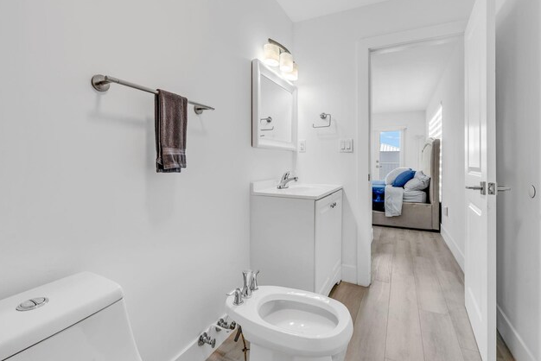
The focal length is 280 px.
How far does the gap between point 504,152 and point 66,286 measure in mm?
2136

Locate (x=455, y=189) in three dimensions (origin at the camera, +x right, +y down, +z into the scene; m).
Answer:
(2.02, 0.10, 3.01)

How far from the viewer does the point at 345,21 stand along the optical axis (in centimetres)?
236

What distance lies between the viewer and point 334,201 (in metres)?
2.11

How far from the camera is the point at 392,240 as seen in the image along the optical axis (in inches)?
143

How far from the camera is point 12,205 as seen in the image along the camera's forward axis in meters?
0.77

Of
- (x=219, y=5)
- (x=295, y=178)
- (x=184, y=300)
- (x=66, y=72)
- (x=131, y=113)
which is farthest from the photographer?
(x=295, y=178)

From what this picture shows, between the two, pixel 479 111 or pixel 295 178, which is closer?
pixel 479 111

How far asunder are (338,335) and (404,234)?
337cm

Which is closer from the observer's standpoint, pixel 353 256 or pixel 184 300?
pixel 184 300

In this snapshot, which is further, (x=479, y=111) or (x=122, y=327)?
(x=479, y=111)

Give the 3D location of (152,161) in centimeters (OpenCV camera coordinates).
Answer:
(-50, -8, 118)

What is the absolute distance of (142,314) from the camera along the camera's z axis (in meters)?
1.14

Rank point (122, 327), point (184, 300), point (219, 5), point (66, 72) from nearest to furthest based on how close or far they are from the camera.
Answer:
point (122, 327) < point (66, 72) < point (184, 300) < point (219, 5)

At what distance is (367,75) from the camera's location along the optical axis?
7.43 ft

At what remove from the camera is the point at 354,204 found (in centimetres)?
235

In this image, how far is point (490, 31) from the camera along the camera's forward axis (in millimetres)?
1274

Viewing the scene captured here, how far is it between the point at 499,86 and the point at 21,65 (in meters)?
2.26

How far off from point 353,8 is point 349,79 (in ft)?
1.98

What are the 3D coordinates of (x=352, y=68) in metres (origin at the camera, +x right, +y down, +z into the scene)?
(0.69, -0.94, 2.33)

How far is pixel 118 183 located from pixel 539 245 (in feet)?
5.80

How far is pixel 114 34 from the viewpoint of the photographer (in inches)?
40.1

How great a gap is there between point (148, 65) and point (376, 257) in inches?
109
